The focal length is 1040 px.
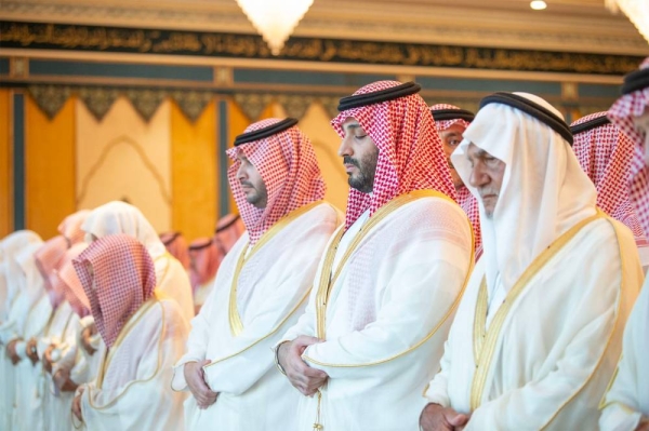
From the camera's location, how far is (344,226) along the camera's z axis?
3568mm

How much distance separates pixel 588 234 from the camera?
2.51 meters

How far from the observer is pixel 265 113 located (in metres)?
10.5

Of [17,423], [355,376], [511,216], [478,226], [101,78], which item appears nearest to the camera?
[511,216]

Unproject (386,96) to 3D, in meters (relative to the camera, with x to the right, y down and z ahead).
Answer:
(0.20, -0.39, 3.38)

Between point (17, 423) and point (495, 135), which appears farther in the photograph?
point (17, 423)

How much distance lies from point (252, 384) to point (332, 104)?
6.98 meters

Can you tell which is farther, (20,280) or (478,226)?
(20,280)

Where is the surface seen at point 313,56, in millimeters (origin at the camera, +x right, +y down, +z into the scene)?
(-114, -1602, 10500)

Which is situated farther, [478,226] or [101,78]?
[101,78]

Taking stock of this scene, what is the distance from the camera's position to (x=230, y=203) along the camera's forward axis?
10289mm

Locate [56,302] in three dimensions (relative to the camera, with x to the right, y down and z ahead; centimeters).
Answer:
(-167, 55, 651)

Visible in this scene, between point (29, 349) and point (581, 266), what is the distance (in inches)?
185

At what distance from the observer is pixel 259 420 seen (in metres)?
3.83

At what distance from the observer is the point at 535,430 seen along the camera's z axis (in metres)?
2.39

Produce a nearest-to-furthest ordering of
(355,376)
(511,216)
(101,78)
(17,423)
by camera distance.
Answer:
(511,216)
(355,376)
(17,423)
(101,78)

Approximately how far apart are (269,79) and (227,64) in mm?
456

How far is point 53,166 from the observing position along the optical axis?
9945 millimetres

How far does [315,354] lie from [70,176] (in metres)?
7.27

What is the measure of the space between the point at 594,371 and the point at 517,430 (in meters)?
0.22

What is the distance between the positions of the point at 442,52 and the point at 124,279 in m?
6.87

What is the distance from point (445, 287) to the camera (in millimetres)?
3047

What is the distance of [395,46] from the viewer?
35.0 ft
